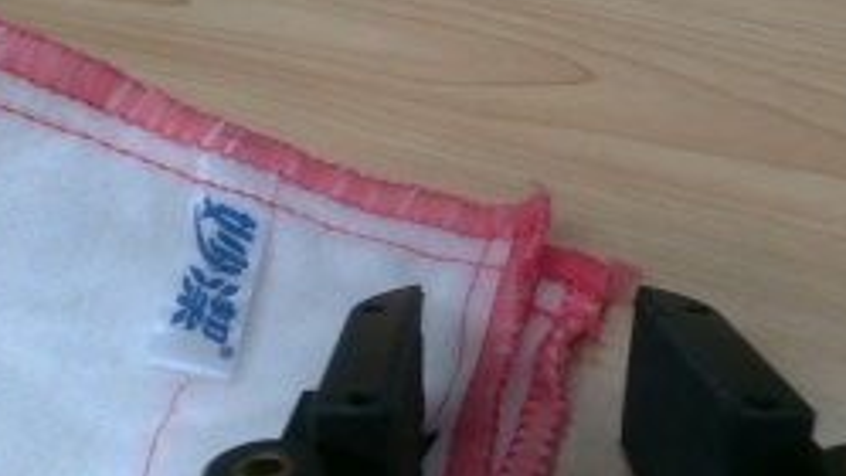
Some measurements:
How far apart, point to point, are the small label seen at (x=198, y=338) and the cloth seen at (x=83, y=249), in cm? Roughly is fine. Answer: 3
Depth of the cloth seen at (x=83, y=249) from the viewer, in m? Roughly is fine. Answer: 0.12
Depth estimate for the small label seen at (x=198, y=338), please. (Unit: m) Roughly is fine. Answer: 0.10
